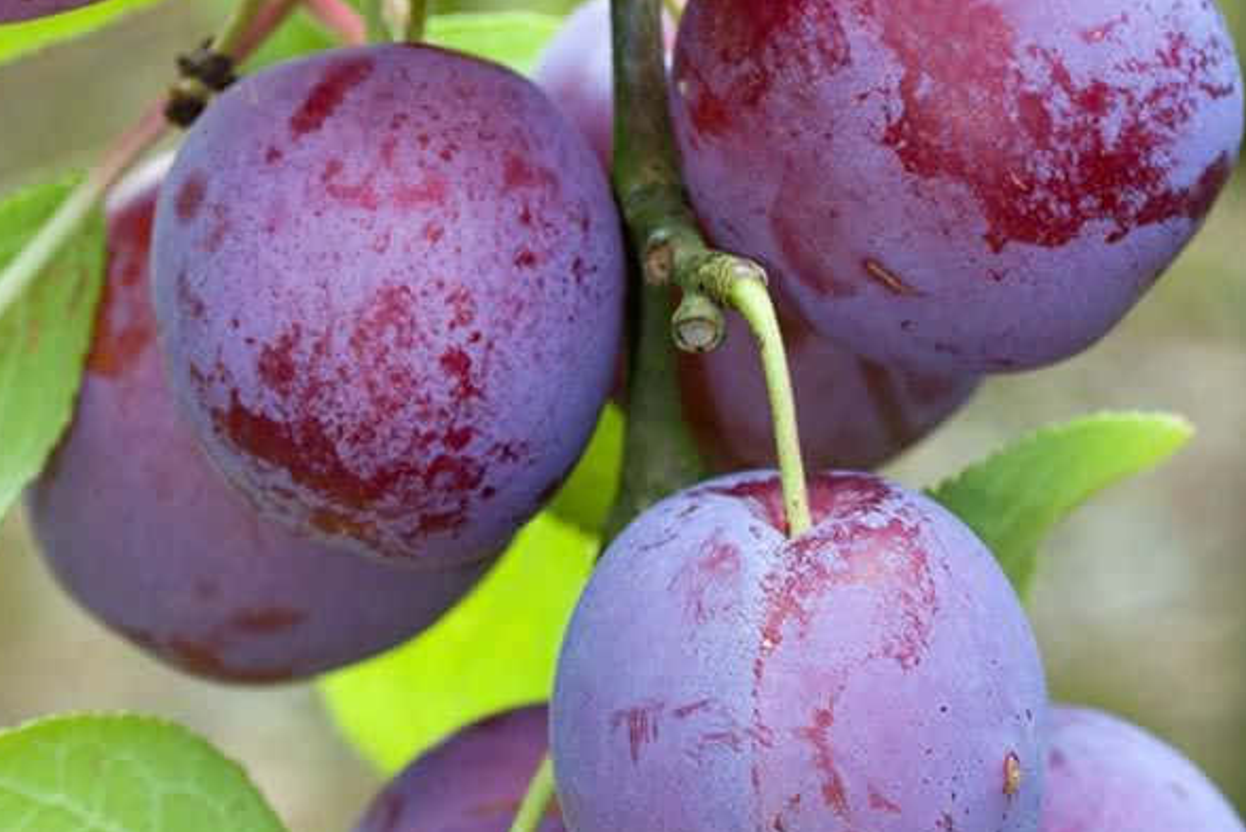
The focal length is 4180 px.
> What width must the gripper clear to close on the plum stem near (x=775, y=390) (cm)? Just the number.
0.2
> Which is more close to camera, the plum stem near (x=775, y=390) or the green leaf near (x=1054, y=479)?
plum stem
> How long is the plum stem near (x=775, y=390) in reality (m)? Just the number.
0.021
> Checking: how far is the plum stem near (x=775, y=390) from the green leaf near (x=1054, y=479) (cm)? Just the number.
7.7
